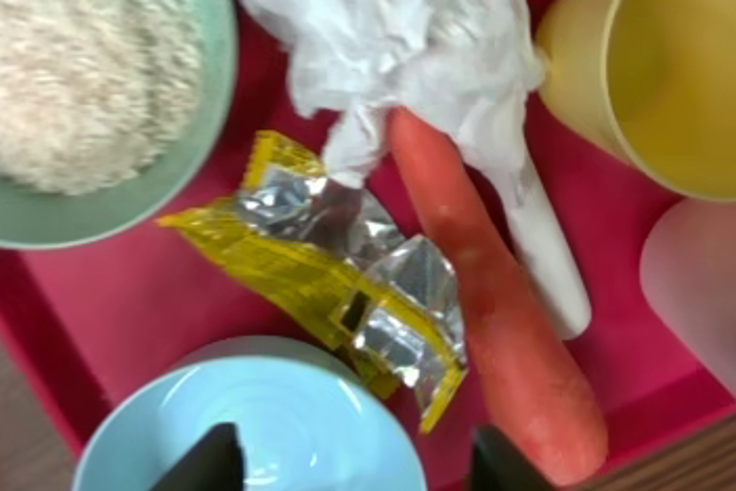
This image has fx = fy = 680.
[request] Does the extended centerline of the gripper come within 30 millimeters of the spoon at column 539, row 236? Reply YES or NO.
[reply] NO.
[request] What's the camera's distance to the spoon at column 539, row 236? A rough figure will do.
[reply] 250 millimeters.
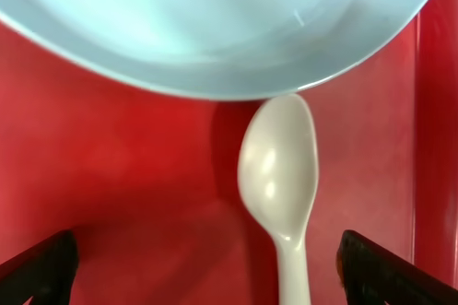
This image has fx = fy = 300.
[request] Does the extended centerline of the gripper come within 50 millimeters of the spoon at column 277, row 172? Reply YES or NO.
[reply] YES.
[request] What's the camera's distance to the spoon? A rough figure will do.
[reply] 108 millimeters.
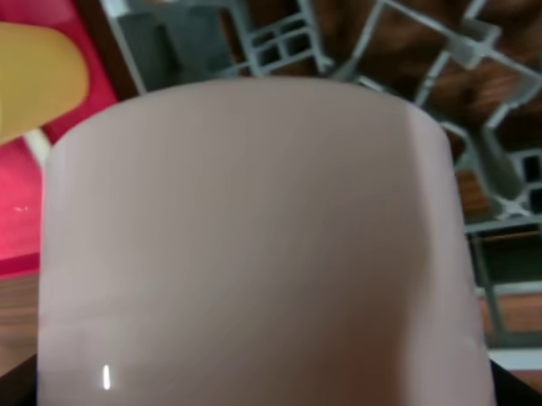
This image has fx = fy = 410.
[request] What's the camera's distance to the pink cup? A rough figure will do.
[reply] 53 millimeters.
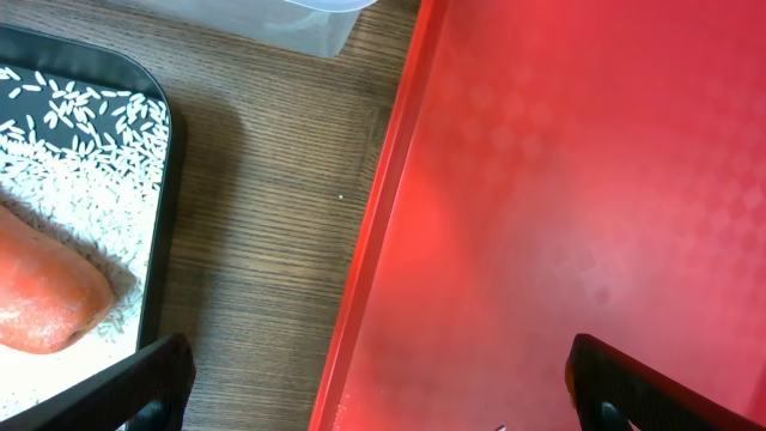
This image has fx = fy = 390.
[request] What's the camera's distance to the carrot at column 42, row 293? A rough figure will do.
[reply] 145 millimeters.
